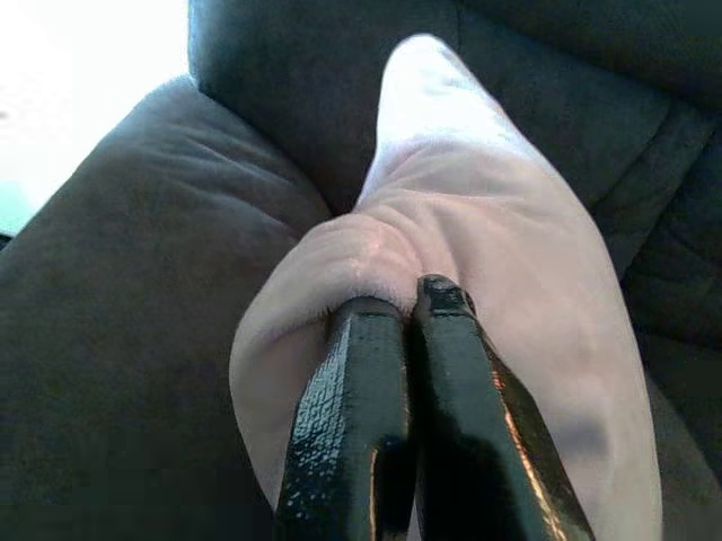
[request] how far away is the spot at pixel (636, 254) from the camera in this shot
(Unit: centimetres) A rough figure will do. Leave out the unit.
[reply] 69
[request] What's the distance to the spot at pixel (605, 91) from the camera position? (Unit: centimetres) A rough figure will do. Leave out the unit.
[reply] 55
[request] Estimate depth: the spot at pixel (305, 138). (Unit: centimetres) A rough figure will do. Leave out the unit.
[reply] 48
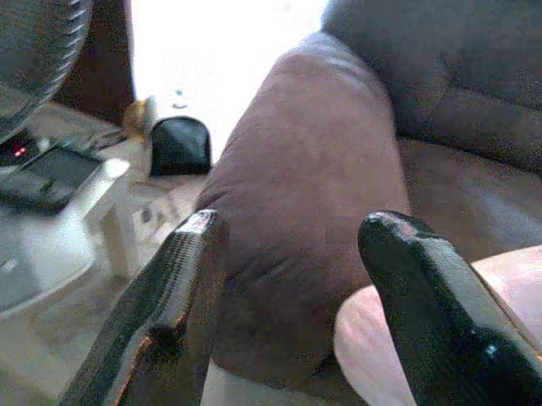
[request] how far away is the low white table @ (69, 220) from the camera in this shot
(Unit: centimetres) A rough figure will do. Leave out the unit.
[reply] 47
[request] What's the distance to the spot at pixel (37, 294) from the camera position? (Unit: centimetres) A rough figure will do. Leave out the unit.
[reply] 39
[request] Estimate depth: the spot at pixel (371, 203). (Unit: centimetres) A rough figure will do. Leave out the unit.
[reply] 38
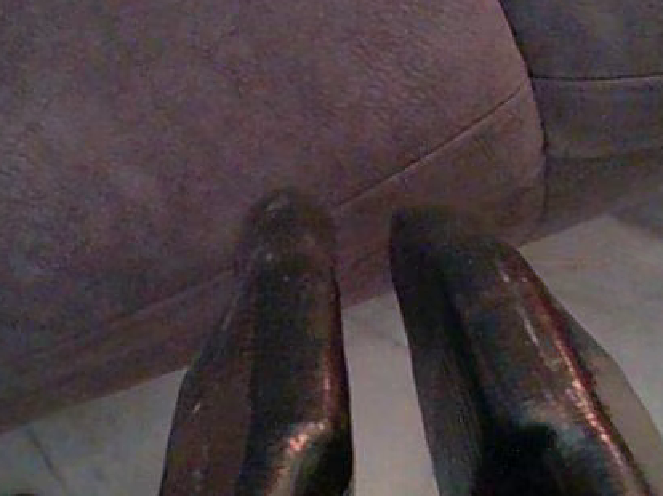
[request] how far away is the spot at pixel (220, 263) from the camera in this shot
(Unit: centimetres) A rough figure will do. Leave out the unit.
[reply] 28
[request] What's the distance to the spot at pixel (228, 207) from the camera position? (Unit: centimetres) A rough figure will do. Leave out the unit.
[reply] 26
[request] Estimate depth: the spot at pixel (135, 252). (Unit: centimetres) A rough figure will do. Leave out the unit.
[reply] 26
